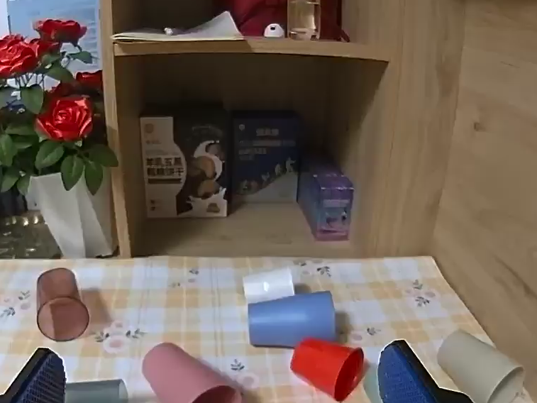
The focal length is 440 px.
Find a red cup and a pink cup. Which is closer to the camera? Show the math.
Red cup: at (328, 368), depth ≈ 44.6 cm
Pink cup: at (194, 393), depth ≈ 39.2 cm
Comparison: 39.2 < 44.6
Answer: pink cup
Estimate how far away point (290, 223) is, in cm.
91.6
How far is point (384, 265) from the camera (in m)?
0.721
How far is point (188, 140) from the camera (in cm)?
85.6
